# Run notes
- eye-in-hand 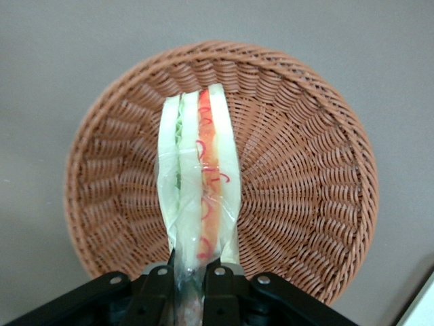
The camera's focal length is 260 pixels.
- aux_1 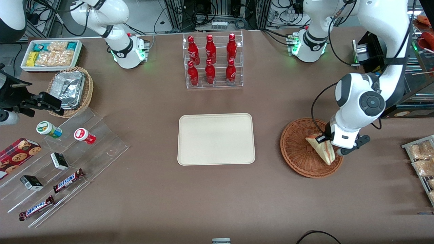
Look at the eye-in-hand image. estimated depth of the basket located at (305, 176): 0.280 meters
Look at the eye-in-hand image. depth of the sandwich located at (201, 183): 0.151 meters
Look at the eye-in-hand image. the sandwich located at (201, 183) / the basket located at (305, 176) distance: 0.165 meters
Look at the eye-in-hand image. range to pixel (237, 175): 0.156 meters
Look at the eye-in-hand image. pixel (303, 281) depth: 0.275 meters
